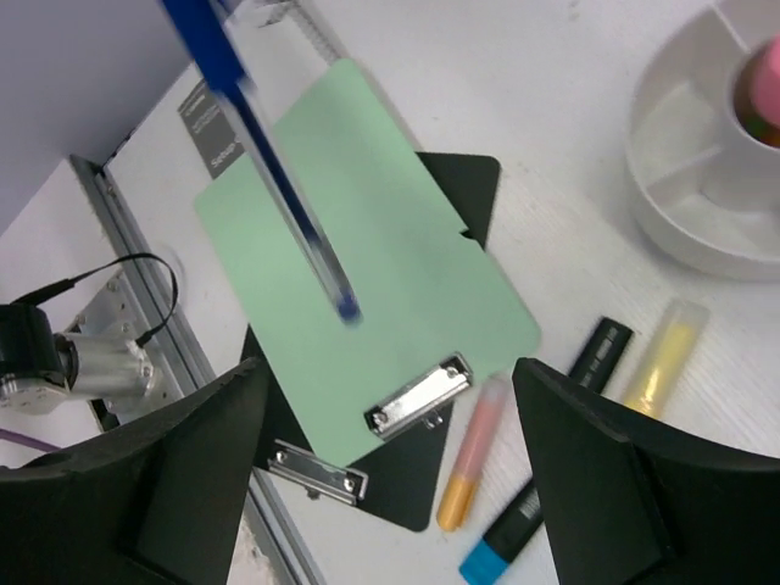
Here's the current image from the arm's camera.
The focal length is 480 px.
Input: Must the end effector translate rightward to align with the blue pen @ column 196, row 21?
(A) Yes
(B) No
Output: B
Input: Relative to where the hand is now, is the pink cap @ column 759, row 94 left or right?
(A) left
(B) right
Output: B
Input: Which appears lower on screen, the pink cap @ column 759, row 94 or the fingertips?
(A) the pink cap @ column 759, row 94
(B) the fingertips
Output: B
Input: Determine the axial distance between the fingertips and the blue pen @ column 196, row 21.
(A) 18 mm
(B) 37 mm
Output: B
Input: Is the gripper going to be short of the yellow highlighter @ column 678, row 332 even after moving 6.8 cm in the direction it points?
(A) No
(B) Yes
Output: B
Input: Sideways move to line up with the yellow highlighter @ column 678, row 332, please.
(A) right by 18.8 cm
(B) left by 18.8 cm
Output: A
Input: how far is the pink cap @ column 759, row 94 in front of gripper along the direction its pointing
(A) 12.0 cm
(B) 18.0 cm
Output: A
